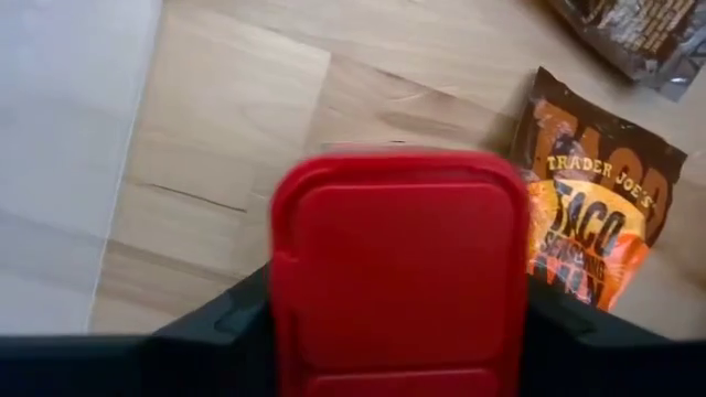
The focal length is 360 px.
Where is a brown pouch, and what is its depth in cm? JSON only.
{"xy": [640, 34], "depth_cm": 13.7}
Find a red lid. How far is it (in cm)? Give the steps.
Pixel: (397, 222)
Edge pixels: (270, 272), (525, 272)
Apparent span = 525 - 270 = 255 px
Actual span ~ 4.9 cm
Depth = focal length * actual span / apparent span = 360 * 4.9 / 255 = 6.9 cm
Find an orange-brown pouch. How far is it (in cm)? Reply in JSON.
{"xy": [596, 222], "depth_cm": 13.9}
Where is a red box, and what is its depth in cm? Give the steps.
Pixel: (397, 265)
Edge pixels: (270, 272), (525, 272)
Apparent span = 525 - 270 = 255 px
Actual span ~ 4.9 cm
Depth = focal length * actual span / apparent span = 360 * 4.9 / 255 = 6.9 cm
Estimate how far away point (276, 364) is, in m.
0.070
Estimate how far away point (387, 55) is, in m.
0.140
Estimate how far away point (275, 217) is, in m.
0.066
